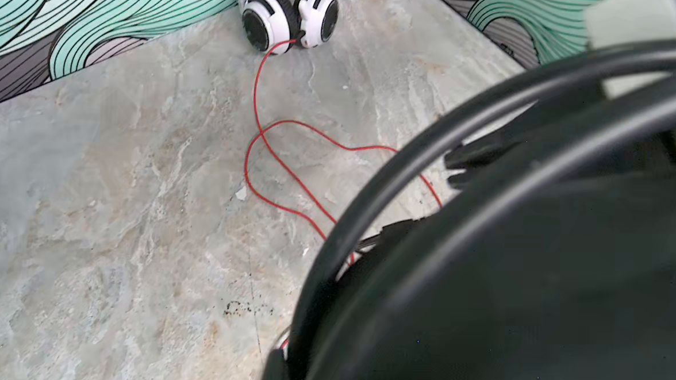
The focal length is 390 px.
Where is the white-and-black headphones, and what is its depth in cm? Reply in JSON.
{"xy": [277, 20], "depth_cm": 58.8}
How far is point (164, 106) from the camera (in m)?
0.59
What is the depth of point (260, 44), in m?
0.63
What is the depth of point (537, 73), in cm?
7.3
